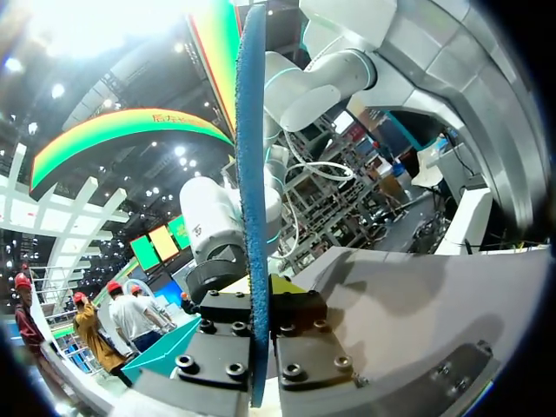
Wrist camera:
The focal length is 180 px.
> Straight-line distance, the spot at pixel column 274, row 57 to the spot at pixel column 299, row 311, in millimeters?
roughly 413 mm
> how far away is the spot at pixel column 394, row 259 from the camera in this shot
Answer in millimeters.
362 mm, roughly.
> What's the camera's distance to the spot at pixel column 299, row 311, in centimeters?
Roughly 7.0 cm from the viewpoint.
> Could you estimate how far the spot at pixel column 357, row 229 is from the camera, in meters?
The depth is 2.337 m.
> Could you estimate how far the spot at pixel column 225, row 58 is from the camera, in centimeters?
The depth is 328.8 cm.
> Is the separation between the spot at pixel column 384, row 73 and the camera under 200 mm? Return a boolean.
False
